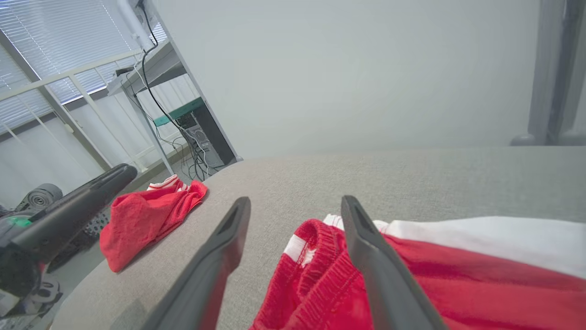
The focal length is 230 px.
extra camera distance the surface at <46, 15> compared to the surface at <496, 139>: 127 centimetres.
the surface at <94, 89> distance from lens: 201 centimetres.
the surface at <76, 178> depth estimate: 200 centimetres.
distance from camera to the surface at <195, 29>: 74 centimetres.
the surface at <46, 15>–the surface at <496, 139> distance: 302 centimetres.
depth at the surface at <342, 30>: 52 centimetres.
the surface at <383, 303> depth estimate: 6 centimetres.
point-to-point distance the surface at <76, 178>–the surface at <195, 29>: 214 centimetres.
